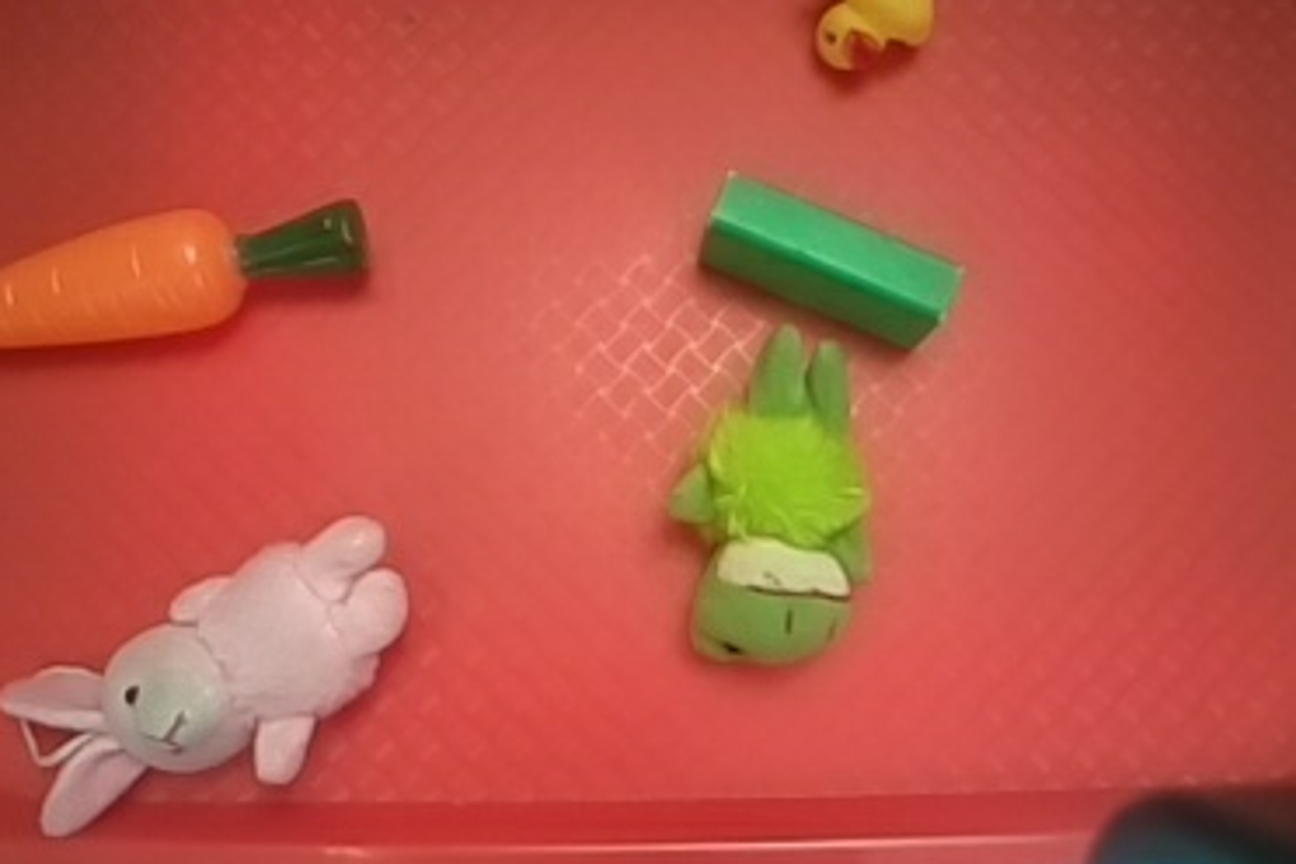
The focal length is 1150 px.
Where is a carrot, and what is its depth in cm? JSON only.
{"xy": [85, 283], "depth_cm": 27.3}
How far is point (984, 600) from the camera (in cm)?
28.8
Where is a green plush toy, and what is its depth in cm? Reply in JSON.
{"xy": [775, 513], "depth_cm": 26.0}
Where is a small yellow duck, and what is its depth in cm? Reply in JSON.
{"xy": [876, 5], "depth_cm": 28.8}
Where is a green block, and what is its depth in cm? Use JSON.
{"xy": [830, 259], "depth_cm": 27.7}
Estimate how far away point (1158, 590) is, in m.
0.29
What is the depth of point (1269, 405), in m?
0.29
